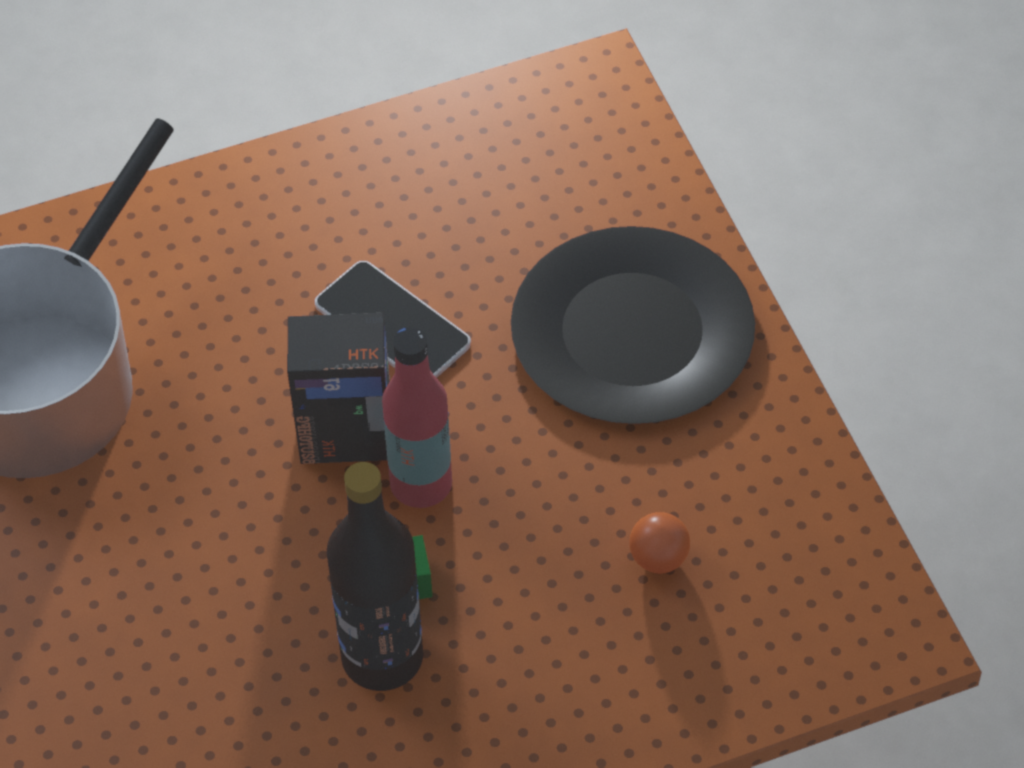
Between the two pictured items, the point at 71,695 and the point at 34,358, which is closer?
the point at 71,695

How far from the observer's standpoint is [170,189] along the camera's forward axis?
2766 millimetres

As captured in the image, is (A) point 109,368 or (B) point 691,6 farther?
(B) point 691,6

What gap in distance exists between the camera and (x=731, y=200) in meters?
3.57

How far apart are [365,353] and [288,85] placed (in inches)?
51.73

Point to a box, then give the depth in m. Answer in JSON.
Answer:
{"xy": [338, 386], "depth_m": 2.464}

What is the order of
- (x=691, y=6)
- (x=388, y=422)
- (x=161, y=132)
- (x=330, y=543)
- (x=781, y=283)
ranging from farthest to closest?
(x=691, y=6)
(x=781, y=283)
(x=161, y=132)
(x=388, y=422)
(x=330, y=543)

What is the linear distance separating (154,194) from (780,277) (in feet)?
3.38

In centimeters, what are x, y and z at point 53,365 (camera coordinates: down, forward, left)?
(-1.8, 263.5, 45.4)

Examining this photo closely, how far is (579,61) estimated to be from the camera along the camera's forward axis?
9.382 feet

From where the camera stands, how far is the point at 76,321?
8.746ft

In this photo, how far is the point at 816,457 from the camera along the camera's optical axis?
2565 millimetres

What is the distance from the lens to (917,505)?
10.785 feet

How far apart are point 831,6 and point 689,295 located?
3.972 ft

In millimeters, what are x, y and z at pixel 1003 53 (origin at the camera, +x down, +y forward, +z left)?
(-461, 3710, -686)

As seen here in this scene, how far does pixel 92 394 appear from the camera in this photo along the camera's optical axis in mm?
2507

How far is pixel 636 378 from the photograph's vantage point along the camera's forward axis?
2.62 m

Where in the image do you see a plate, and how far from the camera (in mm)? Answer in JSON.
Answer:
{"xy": [632, 324], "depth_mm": 2654}

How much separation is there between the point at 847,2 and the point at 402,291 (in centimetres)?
131.8
